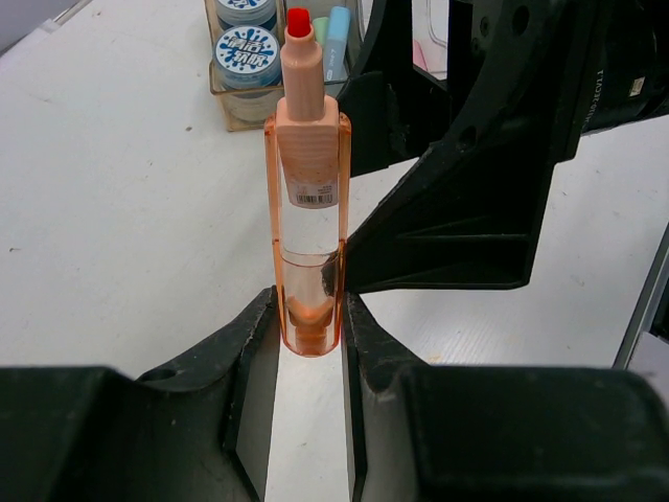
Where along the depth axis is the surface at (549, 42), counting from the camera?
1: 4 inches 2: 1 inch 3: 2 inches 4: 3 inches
1: 4 inches
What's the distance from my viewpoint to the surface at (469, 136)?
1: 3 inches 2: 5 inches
2: 5 inches
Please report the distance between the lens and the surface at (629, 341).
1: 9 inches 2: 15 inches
2: 15 inches
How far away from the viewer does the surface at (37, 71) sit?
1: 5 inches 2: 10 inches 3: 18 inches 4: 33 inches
3: 18 inches
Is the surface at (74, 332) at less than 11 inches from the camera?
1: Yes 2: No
2: No
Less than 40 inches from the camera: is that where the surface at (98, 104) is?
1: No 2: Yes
2: Yes
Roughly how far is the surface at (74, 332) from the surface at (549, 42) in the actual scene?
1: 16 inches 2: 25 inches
1: 16 inches
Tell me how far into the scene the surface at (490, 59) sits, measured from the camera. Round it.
5 inches.
